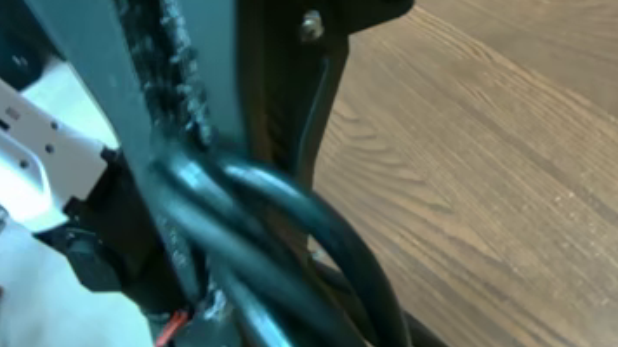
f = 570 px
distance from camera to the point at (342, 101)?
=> around 65.1 centimeters
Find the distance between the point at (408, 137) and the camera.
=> around 56.0 centimeters
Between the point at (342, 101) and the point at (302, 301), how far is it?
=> around 58.4 centimeters
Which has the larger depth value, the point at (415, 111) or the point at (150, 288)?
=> the point at (415, 111)
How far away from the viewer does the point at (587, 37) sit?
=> around 54.2 centimeters
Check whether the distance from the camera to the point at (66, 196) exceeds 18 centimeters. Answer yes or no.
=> yes
